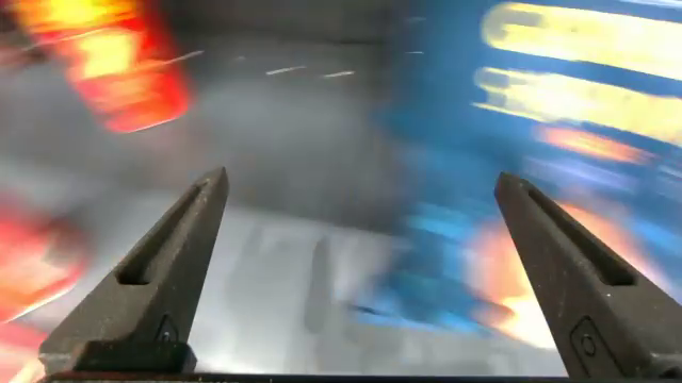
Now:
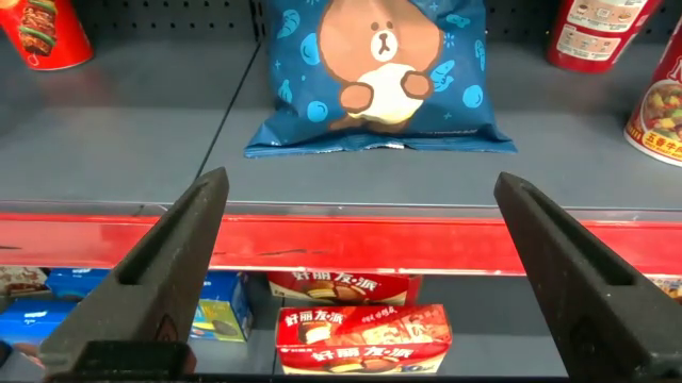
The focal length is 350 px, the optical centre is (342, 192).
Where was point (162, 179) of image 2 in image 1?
[263, 344]
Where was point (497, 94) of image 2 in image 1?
hidden
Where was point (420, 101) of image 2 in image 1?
hidden
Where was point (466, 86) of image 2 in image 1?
hidden
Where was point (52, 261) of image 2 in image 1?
out of view
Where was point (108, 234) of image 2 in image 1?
out of view
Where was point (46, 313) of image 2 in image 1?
hidden
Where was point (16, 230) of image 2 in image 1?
out of view
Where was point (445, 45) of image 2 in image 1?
hidden
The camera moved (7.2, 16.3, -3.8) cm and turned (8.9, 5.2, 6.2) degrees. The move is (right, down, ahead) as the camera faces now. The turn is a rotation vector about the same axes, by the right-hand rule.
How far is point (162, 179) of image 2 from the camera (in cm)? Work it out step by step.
In image 1: (263, 344)
Lens distortion: small
Without the rotation = (263, 344) rotated by (-8.9, -5.2, -6.2) degrees = (242, 429)
Shift in y = 429 - 179 = 250 px
Pixels from centre = 429 - 192 = 237 px
Depth = (focal length * move down - pixels from centre * move ahead) / shift = (350 * 16.3 - 237 * (-3.8)) / 250 = (5705 - (-900.6)) / 250 = 6605.6 / 250 = 26.4 cm
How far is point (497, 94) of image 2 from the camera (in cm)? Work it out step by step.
In image 1: hidden, so can't triangulate
Depth by eye ≈ 34.8 cm
